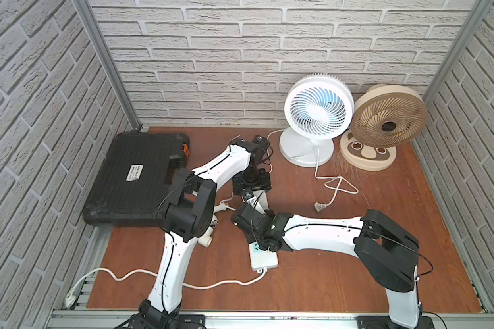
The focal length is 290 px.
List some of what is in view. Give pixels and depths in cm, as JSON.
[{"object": "white fan cable with plug", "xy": [338, 184], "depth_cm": 92.6}, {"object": "black plastic tool case", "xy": [138, 174], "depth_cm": 98.2}, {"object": "white desk fan", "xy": [318, 108], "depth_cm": 90.5}, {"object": "beige bear desk fan", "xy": [385, 117], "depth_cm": 91.9}]
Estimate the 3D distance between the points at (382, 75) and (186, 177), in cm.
84.8
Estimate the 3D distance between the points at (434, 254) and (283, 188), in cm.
51.0
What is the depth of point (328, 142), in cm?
115.2
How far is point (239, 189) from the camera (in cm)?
90.7
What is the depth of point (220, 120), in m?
1.25
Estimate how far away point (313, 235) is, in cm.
57.8
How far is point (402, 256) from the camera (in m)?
0.50
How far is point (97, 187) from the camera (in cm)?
95.3
